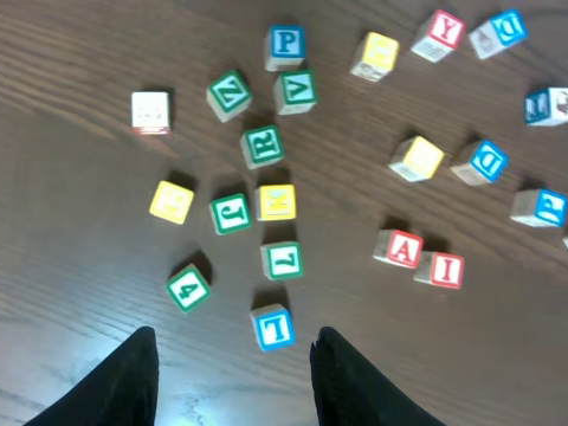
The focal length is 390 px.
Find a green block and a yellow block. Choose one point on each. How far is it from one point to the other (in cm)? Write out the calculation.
Green block: at (188, 289), depth ≈ 32.8 cm
Yellow block: at (173, 199), depth ≈ 33.1 cm
Gap across the image ≈ 7.8 cm
Depth gap = 33.1 − 32.8 = 0.3 cm
Distance = √(gap across the image² + depth gap²) = √(7.8² + 0.3²) = 7.8 cm
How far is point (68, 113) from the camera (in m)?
0.35
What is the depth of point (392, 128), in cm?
38.4
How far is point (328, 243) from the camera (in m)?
0.37
